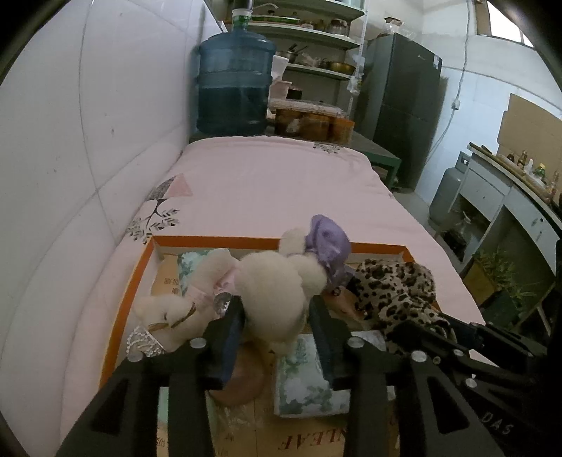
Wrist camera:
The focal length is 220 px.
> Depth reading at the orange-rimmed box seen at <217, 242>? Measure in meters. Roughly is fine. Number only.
0.21
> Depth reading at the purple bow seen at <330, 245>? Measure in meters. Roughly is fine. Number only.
0.14
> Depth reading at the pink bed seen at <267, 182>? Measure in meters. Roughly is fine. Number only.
0.39
